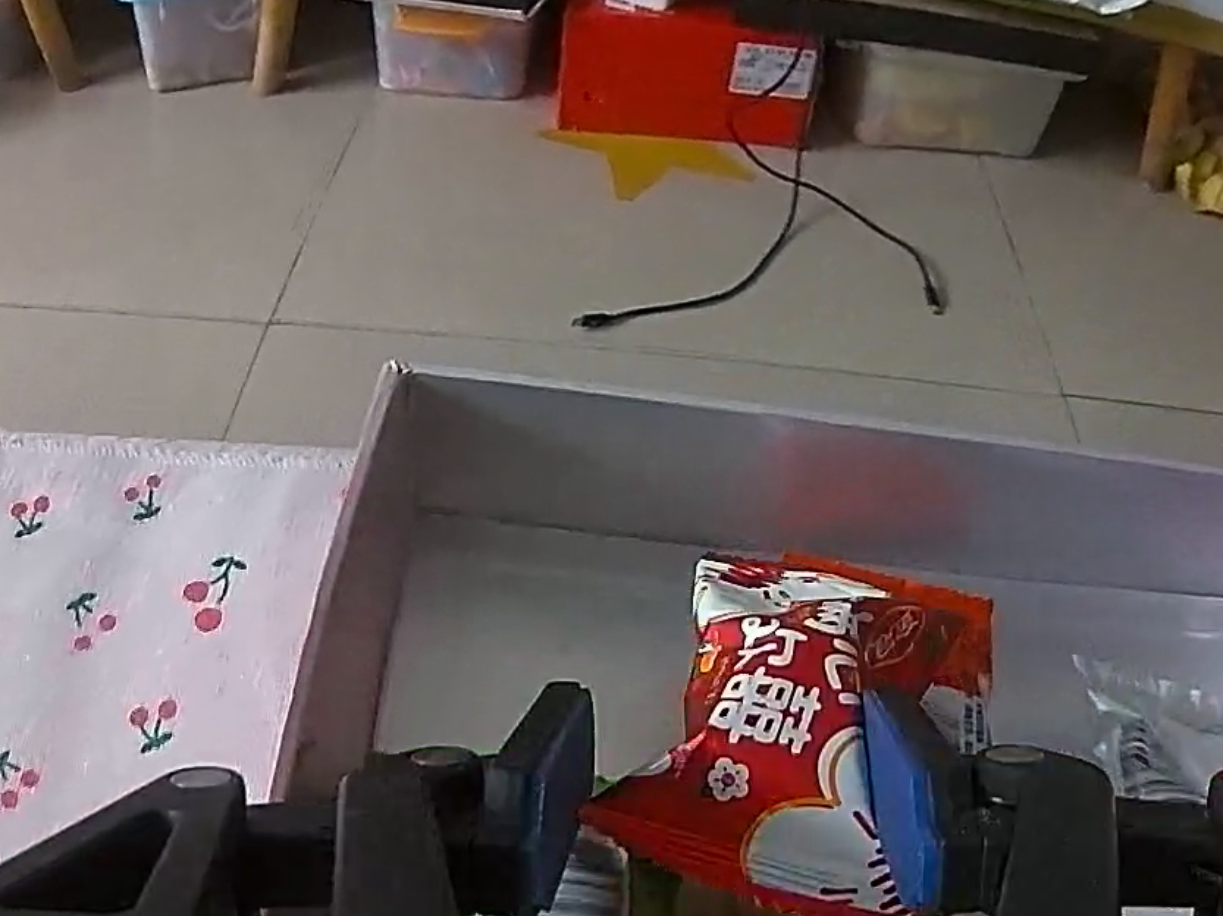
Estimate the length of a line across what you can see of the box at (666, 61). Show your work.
Real size ≈ 22.2 cm
Endpoints: (561, 52), (817, 76)
Apparent size = √((817 − 561)² + (76 − 52)²) = 257 px
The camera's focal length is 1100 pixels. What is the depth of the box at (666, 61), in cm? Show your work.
Distance from the camera = focal length × real size ÷ apparent size = 1100 × 22.2 ÷ 257 = 95.0 cm
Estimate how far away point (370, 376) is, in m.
0.717
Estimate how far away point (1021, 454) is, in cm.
22.9
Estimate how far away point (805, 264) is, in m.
0.861
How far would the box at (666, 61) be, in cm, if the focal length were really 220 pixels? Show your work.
Distance from the camera = focal length × real size ÷ apparent size = 220 × 22.2 ÷ 257 = 19.0 cm
